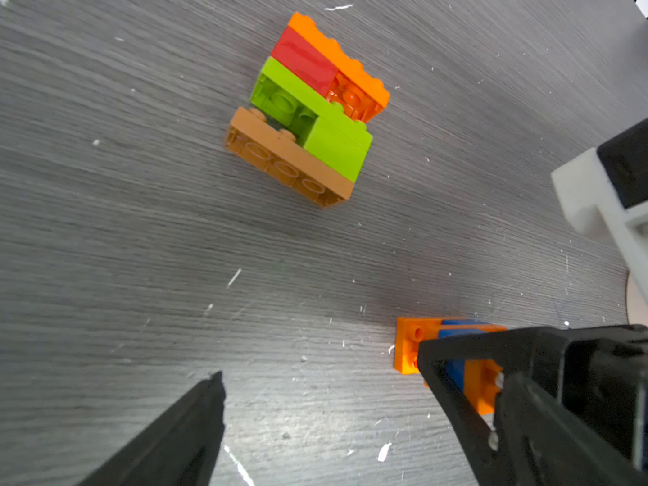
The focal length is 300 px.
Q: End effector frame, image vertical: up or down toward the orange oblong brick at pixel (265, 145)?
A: Up
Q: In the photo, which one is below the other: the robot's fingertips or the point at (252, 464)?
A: The point at (252, 464)
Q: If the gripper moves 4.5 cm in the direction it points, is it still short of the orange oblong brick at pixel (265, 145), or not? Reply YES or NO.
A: YES
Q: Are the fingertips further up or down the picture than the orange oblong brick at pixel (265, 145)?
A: Down
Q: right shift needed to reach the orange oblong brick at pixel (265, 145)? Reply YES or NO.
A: NO
